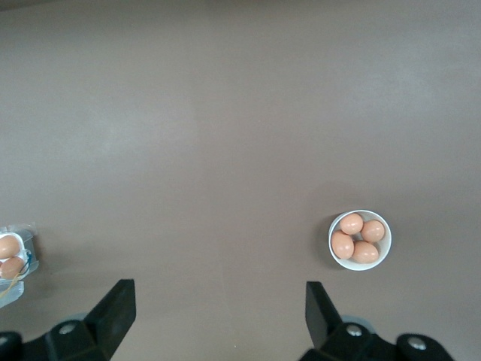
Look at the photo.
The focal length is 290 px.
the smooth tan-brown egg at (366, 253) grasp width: 4.4 centimetres
